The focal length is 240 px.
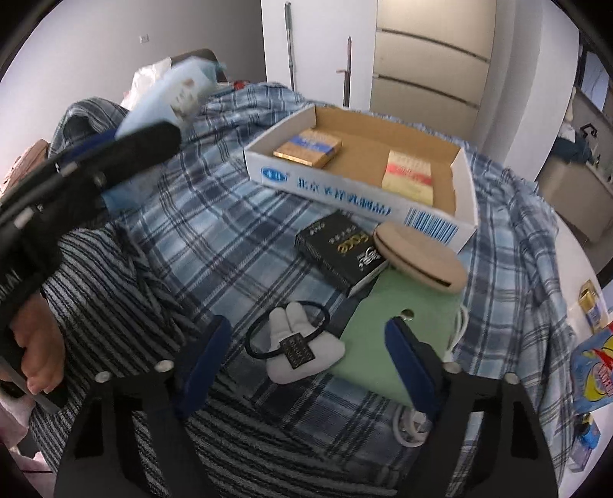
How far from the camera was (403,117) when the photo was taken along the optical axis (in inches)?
36.08

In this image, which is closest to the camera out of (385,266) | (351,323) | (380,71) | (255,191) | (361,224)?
(351,323)

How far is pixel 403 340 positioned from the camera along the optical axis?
86 mm

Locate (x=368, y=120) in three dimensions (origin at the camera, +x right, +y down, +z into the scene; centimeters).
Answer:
(9.4, -20.2, 30.3)

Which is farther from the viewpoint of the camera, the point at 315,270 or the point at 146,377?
the point at 315,270

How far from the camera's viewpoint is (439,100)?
2.490ft

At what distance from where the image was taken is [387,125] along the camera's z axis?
29.4 centimetres

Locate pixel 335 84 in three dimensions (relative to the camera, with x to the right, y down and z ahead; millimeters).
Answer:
(207, -1213, 1332)

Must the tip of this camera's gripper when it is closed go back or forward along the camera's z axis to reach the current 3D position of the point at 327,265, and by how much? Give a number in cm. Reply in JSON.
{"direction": "forward", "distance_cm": 4.1}

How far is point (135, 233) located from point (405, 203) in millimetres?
273

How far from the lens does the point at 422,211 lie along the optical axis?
7.16 inches

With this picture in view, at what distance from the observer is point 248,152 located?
0.722 ft

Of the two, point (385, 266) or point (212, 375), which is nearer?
point (212, 375)

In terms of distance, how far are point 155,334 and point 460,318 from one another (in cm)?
21.2

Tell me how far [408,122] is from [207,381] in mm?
1214

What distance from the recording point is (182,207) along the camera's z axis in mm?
233

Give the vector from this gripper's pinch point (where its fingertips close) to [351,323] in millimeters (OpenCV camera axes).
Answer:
(30, 9, 24)

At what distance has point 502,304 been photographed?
15.9cm

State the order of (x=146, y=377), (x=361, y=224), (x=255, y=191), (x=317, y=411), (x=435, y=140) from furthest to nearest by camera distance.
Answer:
(x=435, y=140) → (x=255, y=191) → (x=361, y=224) → (x=317, y=411) → (x=146, y=377)

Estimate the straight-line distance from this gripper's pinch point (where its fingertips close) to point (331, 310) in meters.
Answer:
0.043

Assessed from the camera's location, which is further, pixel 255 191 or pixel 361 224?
pixel 255 191

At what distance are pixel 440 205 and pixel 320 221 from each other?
153 mm

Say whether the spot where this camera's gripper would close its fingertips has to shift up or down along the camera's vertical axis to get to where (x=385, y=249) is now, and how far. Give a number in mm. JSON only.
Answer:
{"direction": "up", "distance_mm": 40}

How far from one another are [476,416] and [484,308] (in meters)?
0.096

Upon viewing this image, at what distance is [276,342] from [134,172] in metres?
0.116

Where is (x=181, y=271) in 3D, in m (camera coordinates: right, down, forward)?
(-0.109, 0.014, 0.187)

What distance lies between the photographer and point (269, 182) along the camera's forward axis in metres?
0.240
